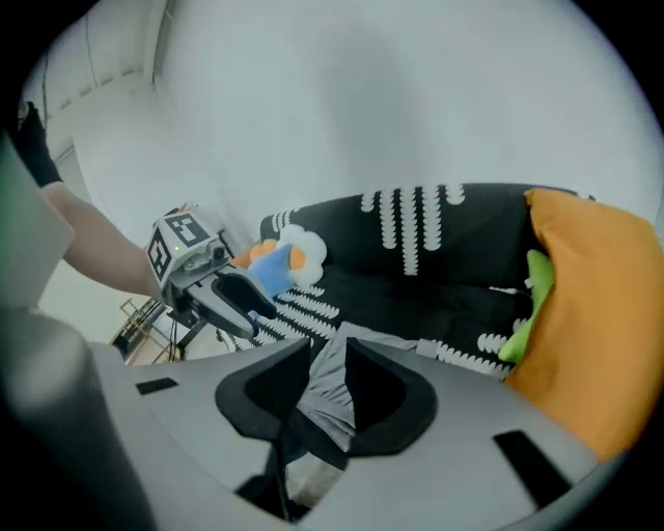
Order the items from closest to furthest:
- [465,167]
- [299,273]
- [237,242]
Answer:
1. [465,167]
2. [299,273]
3. [237,242]

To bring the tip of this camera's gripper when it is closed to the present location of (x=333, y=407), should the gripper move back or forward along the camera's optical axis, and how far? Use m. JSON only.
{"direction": "forward", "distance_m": 0.178}

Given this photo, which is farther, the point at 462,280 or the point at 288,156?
the point at 288,156

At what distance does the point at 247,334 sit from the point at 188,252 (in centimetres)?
12.7

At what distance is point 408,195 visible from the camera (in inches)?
16.19

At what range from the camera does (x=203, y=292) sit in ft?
0.531

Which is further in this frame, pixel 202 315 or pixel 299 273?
pixel 299 273

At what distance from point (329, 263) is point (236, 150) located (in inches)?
35.21

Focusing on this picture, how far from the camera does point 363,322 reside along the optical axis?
0.446 metres

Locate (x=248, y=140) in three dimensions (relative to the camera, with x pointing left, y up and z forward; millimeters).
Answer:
(440, 652, 645)

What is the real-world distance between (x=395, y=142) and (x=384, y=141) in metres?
0.035

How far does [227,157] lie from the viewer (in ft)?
2.704

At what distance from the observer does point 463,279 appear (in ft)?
1.262

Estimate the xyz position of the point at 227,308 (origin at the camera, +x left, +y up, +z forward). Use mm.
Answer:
(125, -54, 165)

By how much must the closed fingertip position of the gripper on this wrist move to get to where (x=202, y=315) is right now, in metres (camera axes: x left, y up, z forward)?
(0.159, -0.014, 0.057)

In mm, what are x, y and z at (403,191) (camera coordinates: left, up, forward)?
(-215, 219, 425)

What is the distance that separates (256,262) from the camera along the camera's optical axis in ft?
2.260

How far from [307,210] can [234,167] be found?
26.71 inches

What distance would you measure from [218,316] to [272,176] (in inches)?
31.35

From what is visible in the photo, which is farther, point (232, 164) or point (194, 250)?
point (232, 164)

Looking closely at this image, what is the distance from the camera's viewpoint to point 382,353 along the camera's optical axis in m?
0.079

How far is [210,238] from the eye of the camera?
19.8 cm

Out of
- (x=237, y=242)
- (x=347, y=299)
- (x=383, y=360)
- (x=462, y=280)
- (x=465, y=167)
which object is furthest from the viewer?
(x=237, y=242)

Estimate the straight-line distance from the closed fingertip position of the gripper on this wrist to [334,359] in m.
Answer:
0.342

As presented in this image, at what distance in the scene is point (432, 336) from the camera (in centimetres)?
32.4

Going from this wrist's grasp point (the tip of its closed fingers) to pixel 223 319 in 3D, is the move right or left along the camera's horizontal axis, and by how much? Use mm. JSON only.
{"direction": "left", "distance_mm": 120}

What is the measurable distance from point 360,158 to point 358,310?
1.648 ft
